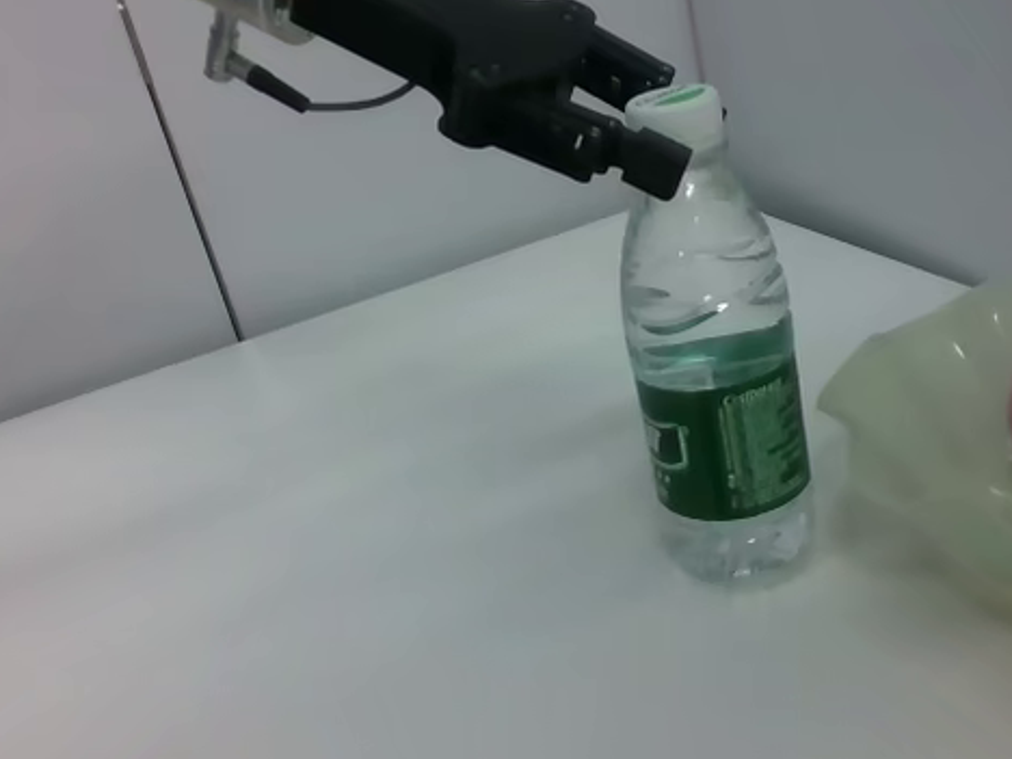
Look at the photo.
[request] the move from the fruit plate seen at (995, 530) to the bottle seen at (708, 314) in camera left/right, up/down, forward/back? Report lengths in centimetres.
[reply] 8.4 centimeters left, 6.9 centimeters up and 5.1 centimeters forward.
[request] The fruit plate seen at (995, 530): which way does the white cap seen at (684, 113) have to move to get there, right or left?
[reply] Right.
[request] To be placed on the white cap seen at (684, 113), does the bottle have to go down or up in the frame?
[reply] Up.
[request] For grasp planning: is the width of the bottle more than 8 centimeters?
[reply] No.
